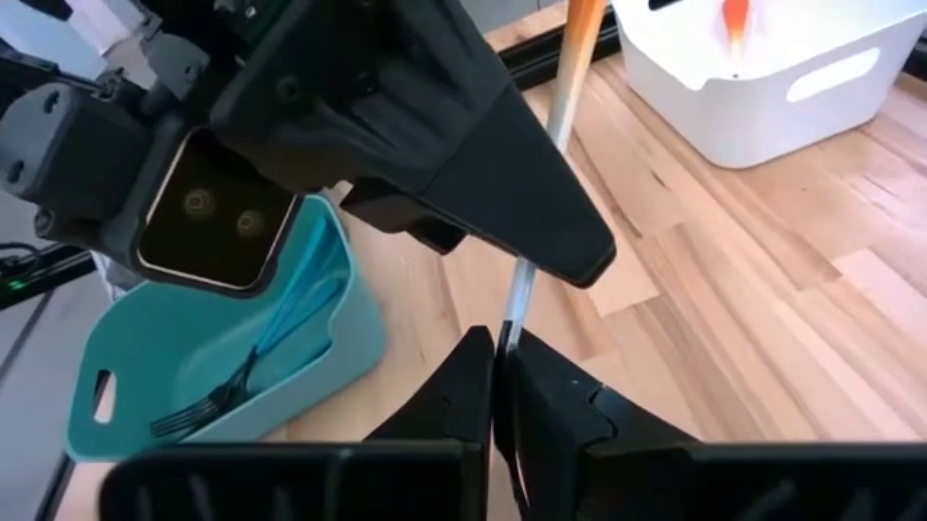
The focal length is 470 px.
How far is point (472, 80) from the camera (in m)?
0.095
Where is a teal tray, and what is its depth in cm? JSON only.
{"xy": [175, 333], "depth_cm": 38.7}
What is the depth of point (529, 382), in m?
0.081
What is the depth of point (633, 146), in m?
0.406
